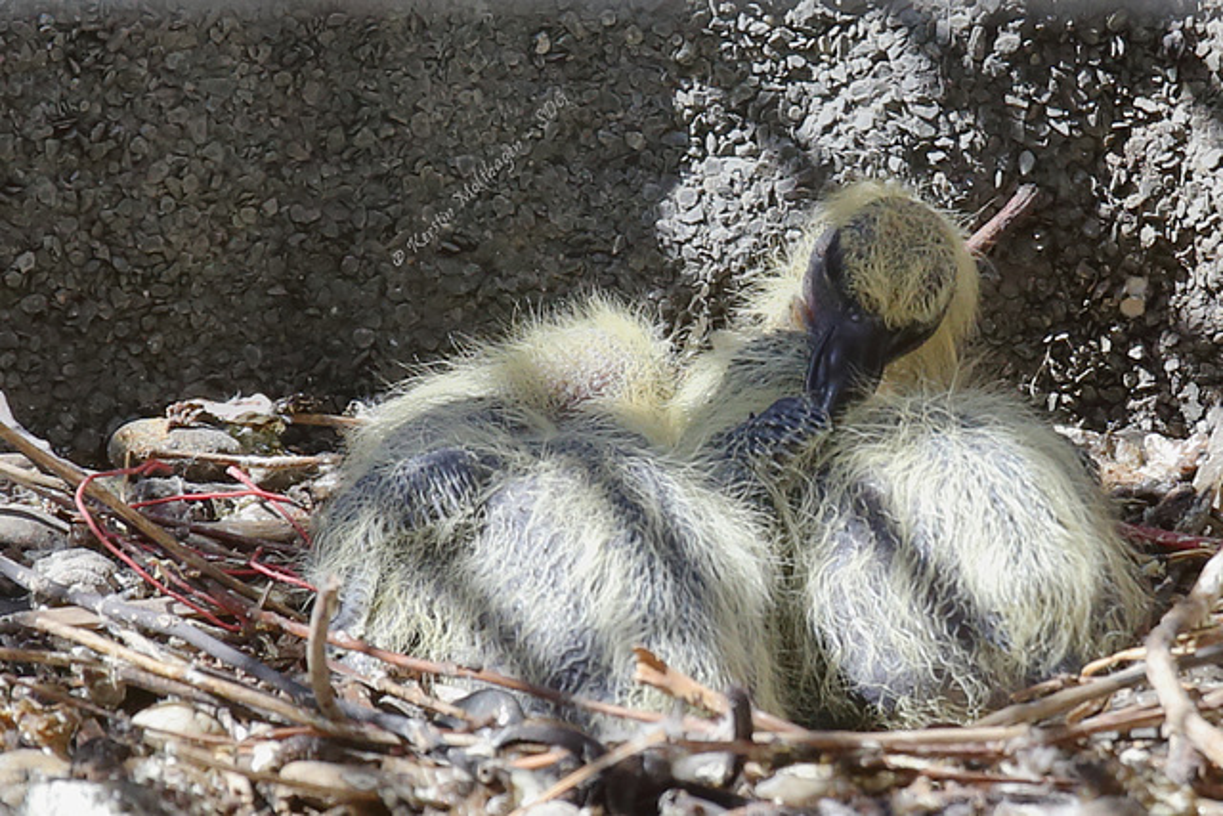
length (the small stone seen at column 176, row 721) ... 1.6 centimeters
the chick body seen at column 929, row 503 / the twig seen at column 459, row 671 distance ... 9.6 centimeters
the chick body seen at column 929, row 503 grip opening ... 6.0 centimeters
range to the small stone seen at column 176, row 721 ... 36.8 centimeters
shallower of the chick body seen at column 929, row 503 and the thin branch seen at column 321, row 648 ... the thin branch
